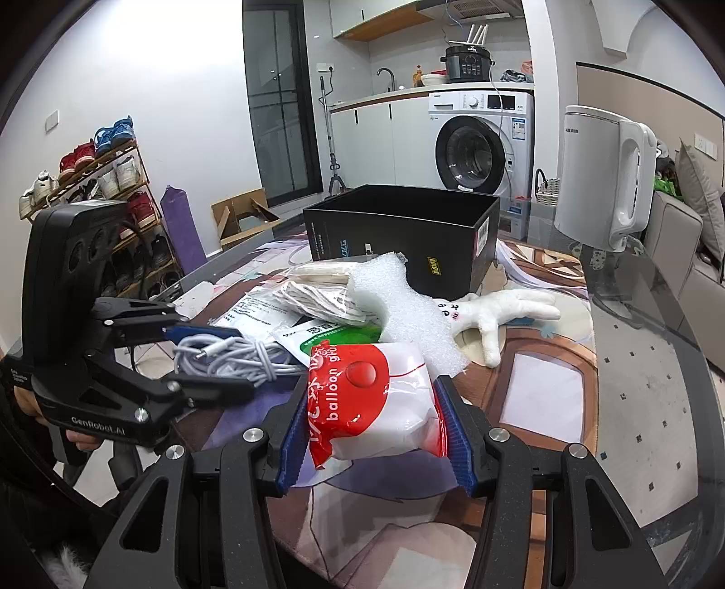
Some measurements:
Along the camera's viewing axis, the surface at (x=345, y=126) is 195.5cm out.
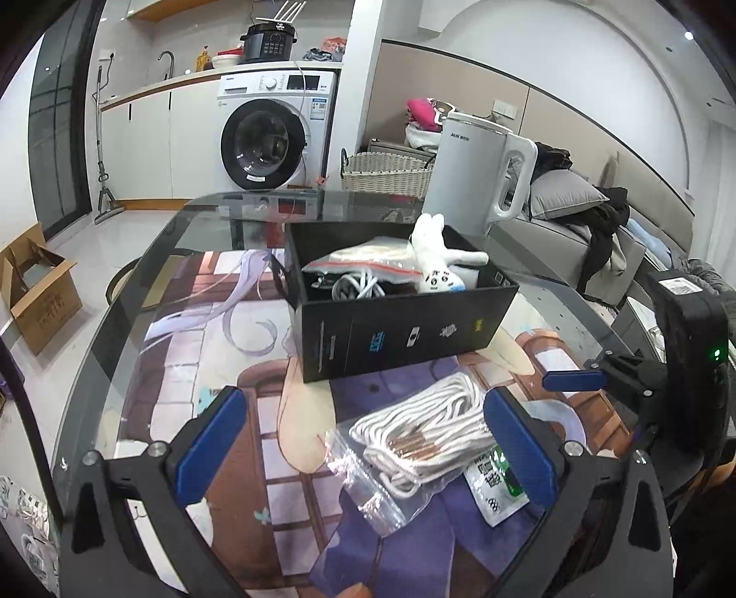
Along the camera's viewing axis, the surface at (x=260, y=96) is 100.4cm out.
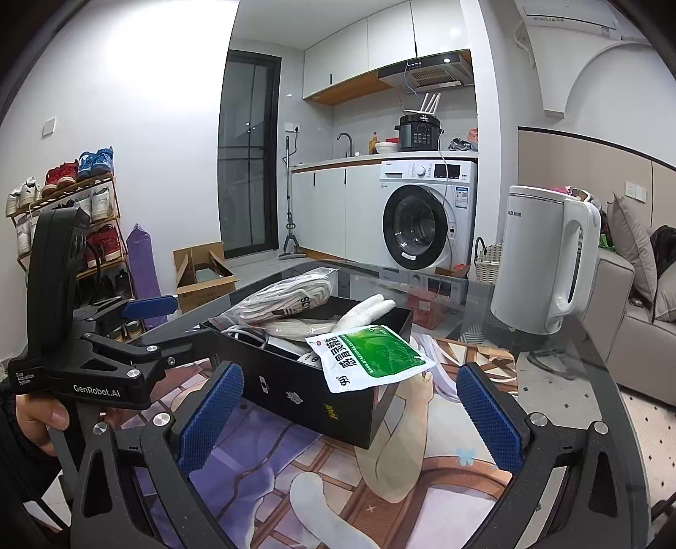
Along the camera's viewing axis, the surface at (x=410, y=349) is 17.5cm out.
